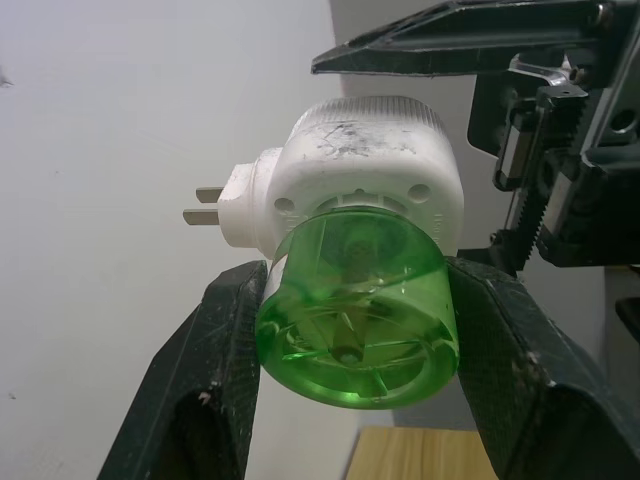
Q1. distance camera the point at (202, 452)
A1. 0.061 m.

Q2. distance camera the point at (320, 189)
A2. 0.091 m.

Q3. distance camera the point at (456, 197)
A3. 0.091 m.

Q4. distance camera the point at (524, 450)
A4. 0.062 m.

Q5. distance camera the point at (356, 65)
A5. 0.103 m.

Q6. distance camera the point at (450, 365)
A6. 0.074 m.

